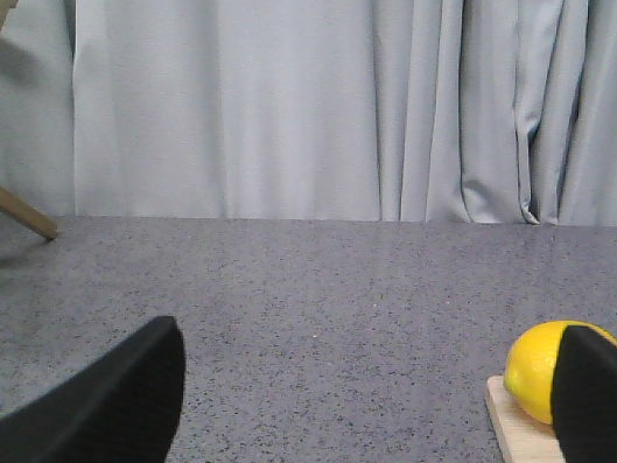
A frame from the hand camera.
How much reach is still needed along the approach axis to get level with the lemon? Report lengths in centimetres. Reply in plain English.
The lemon: 21.9 cm.
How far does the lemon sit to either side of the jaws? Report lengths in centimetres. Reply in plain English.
Looks like 10.7 cm to the right.
